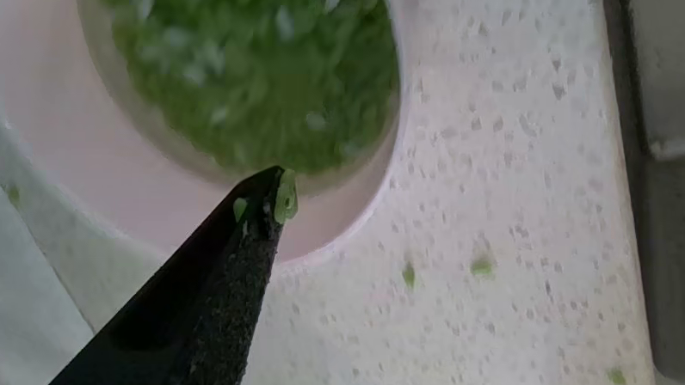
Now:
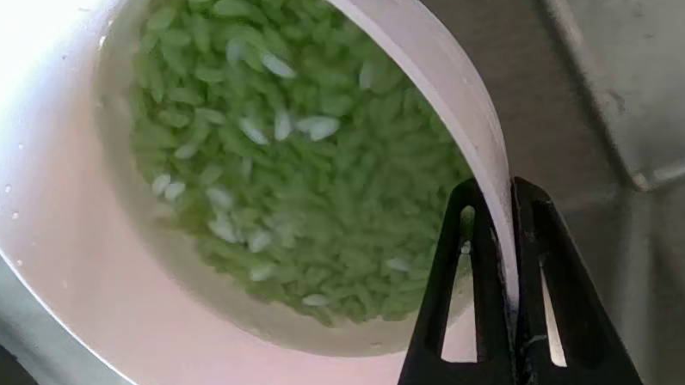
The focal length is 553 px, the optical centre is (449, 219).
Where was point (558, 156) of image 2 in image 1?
hidden
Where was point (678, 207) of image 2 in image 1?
out of view
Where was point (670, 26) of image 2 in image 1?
out of view
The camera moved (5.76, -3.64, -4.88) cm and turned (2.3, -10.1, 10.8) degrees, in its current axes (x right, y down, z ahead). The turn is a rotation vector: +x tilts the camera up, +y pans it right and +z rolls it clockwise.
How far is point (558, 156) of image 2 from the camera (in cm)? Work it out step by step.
Same point in image 1: hidden, so can't triangulate
Estimated depth ≈ 40.0 cm
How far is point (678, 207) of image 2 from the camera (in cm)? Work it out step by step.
Same point in image 1: out of view, so can't triangulate
Estimated depth ≈ 37.2 cm
